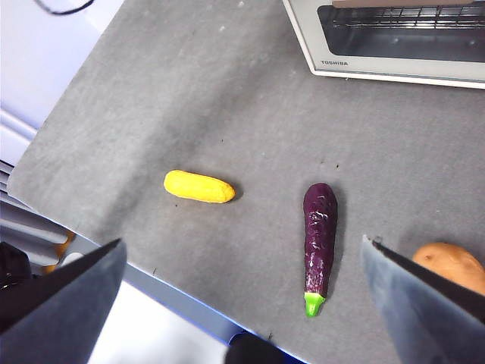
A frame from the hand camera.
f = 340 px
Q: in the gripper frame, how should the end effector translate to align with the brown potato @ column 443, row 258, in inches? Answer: Right by 7.8 inches, down by 4.9 inches
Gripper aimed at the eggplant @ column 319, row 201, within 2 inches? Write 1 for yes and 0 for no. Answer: 0
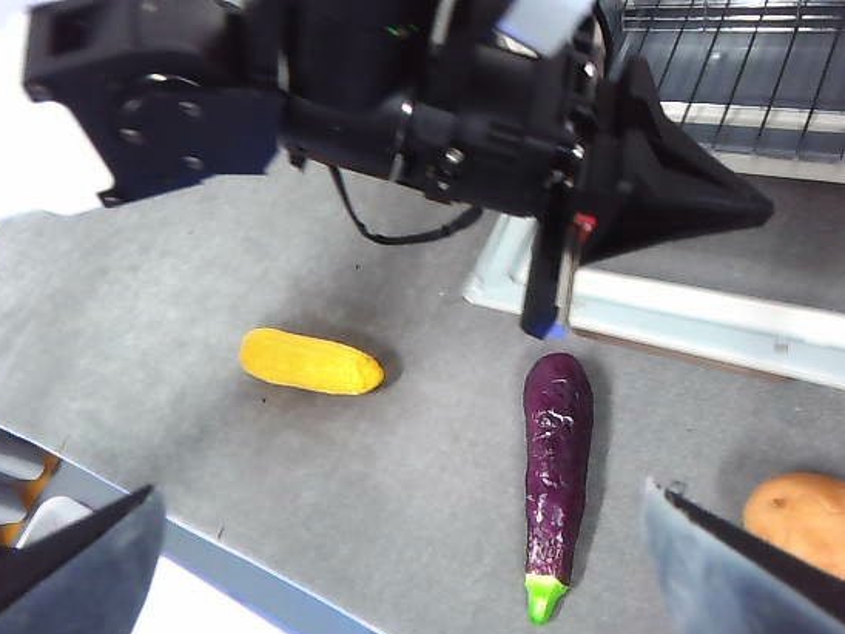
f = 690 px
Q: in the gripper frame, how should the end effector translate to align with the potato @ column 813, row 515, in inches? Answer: Right by 7.7 inches, down by 4.7 inches
